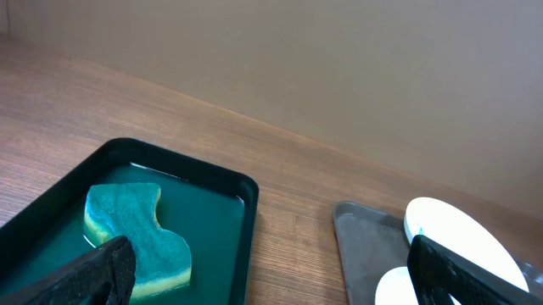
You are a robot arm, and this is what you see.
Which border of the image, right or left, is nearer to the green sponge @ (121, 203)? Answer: left
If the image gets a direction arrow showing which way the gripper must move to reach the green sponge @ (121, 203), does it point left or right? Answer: left
